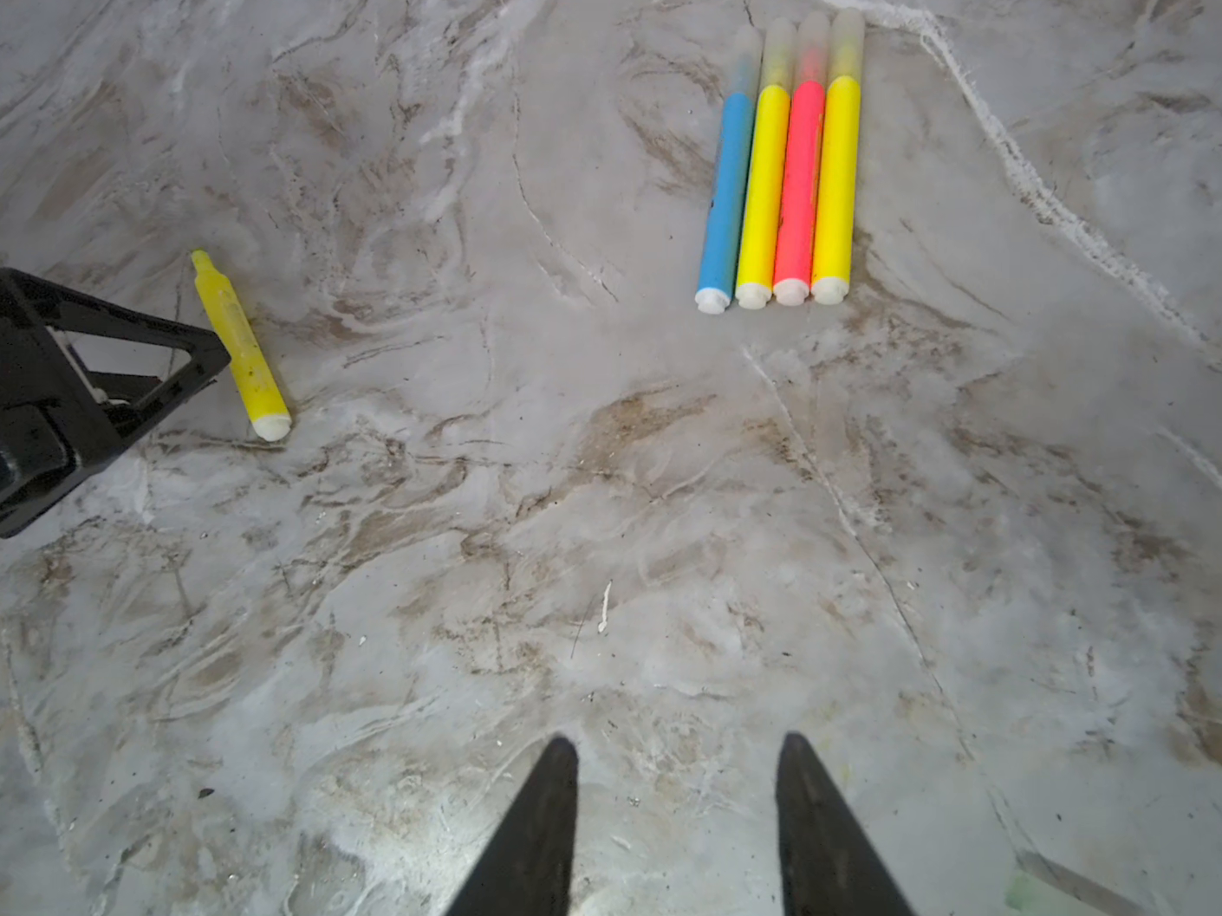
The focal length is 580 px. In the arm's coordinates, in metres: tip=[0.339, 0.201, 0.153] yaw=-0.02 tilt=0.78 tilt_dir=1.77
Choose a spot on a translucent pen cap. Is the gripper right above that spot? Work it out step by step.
Translucent pen cap: at (848, 22)
Going straight down, the gripper lands at: (747, 682)
Offset right in the image ≈ 0.060 m
Offset up in the image ≈ 0.274 m
Image right, in the arm's axes = (cos(yaw), sin(yaw)) = (cos(-0.02), sin(-0.02)) = (1.000, -0.020)
Image up, in the arm's axes = (-sin(yaw), cos(yaw)) = (0.020, 1.000)
Move = offset right × image right + offset up × image up = 0.060 × (1.000, -0.020) + 0.274 × (0.020, 1.000) = (0.065, 0.273) m
Goal = tip + move = (0.339, 0.201) + (0.065, 0.273) = (0.404, 0.474) m
Length of the move = √(0.065² + 0.273²) = 0.281 m
Lined up (within 0.02 m)? 0.281 ≥ 0.02, so no
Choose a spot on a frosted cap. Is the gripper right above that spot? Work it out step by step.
Frosted cap: at (779, 36)
Going straight down, the gripper lands at: (747, 682)
Offset right in the image ≈ 0.027 m
Offset up in the image ≈ 0.271 m
Image right, in the arm's axes = (cos(yaw), sin(yaw)) = (cos(-0.02), sin(-0.02)) = (1.000, -0.020)
Image up, in the arm's axes = (-sin(yaw), cos(yaw)) = (0.020, 1.000)
Move = offset right × image right + offset up × image up = 0.027 × (1.000, -0.020) + 0.271 × (0.020, 1.000) = (0.032, 0.270) m
Goal = tip + move = (0.339, 0.201) + (0.032, 0.270) = (0.371, 0.471) m
Length of the move = √(0.032² + 0.270²) = 0.272 m
Lined up (within 0.02 m)? 0.272 ≥ 0.02, so no
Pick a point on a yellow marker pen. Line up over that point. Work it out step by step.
Yellow marker pen: at (270, 419)
Going straight down, the gripper lands at: (747, 682)
Offset right in the image ≈ -0.220 m
Offset up in the image ≈ 0.108 m
Image right, in the arm's axes = (cos(yaw), sin(yaw)) = (cos(-0.02), sin(-0.02)) = (1.000, -0.020)
Image up, in the arm's axes = (-sin(yaw), cos(yaw)) = (0.020, 1.000)
Move = offset right × image right + offset up × image up = -0.220 × (1.000, -0.020) + 0.108 × (0.020, 1.000) = (-0.218, 0.112) m
Goal = tip + move = (0.339, 0.201) + (-0.218, 0.112) = (0.121, 0.313) m
Length of the move = √((-0.218)² + 0.112²) = 0.245 m
Already lined up (within 0.02 m)? 0.245 ≥ 0.02, so no
